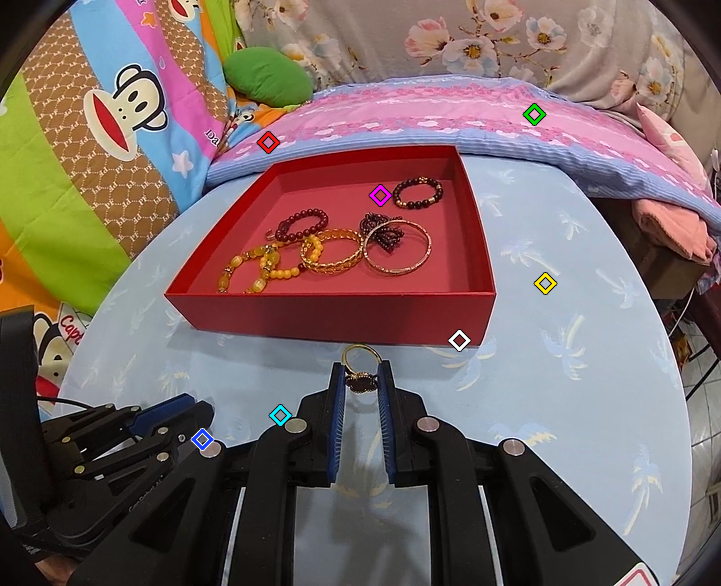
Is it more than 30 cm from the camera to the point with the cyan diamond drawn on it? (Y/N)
N

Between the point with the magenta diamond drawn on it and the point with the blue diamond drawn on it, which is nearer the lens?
the point with the blue diamond drawn on it

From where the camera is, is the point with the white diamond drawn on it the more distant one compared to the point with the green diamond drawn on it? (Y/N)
N

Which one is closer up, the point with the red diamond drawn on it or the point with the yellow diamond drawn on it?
the point with the yellow diamond drawn on it

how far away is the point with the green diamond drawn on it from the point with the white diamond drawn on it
64.6 cm

